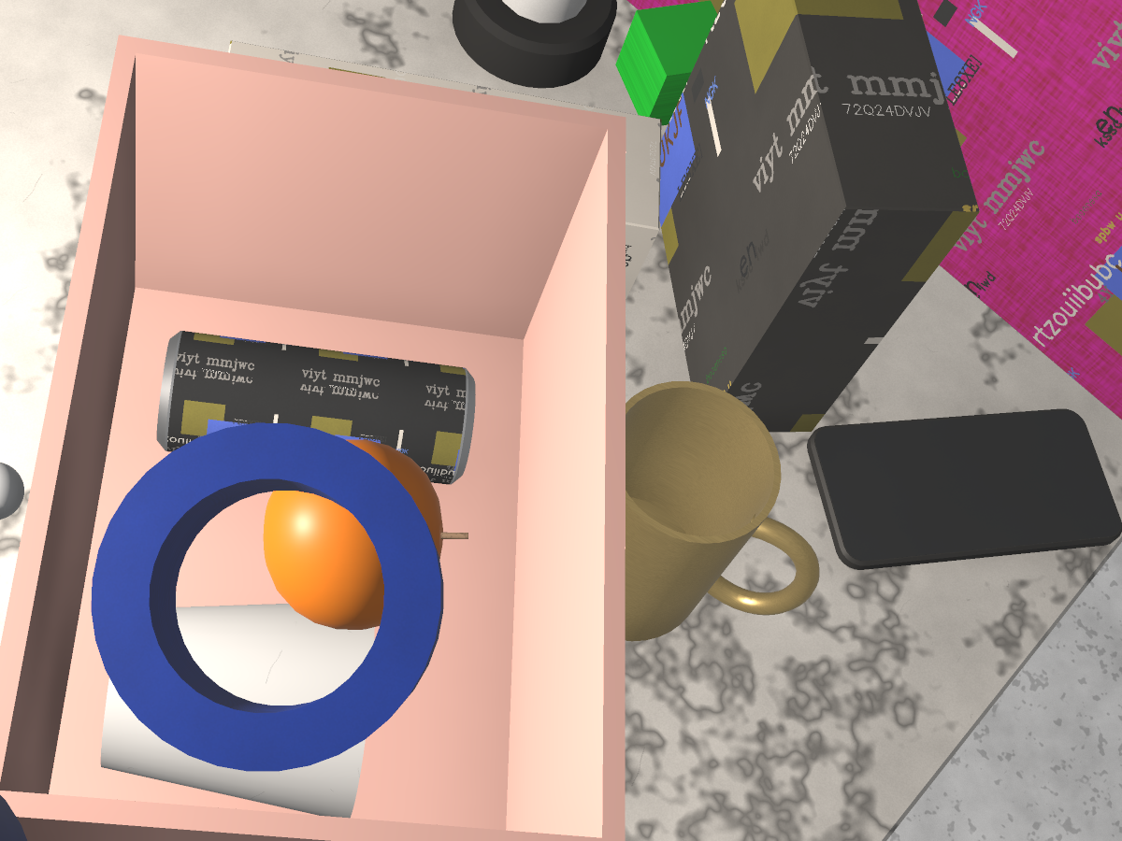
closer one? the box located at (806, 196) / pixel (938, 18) the box located at (806, 196)
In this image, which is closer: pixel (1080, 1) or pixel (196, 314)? pixel (196, 314)
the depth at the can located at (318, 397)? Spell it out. seventy-one centimetres
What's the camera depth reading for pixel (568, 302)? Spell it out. seventy centimetres
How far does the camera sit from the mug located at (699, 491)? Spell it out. seventy-five centimetres
